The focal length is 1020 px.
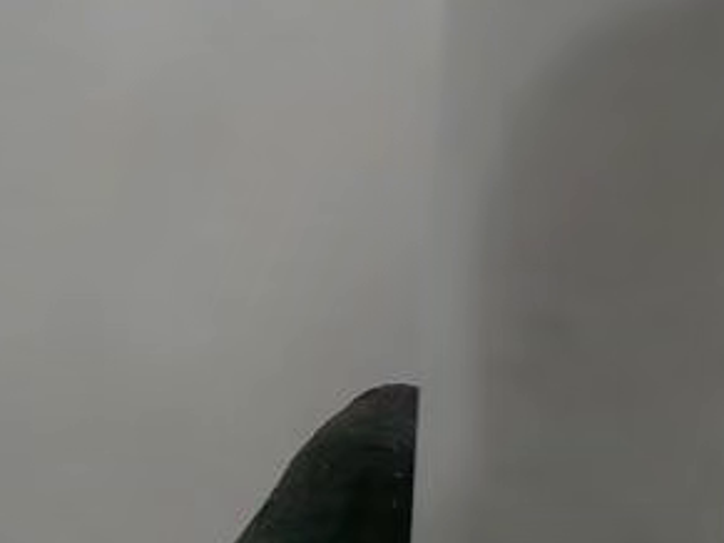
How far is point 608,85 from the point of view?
0.203ft

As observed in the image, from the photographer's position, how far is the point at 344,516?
0.231 ft

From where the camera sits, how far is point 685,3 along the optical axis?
0.059m

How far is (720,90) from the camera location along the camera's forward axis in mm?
59
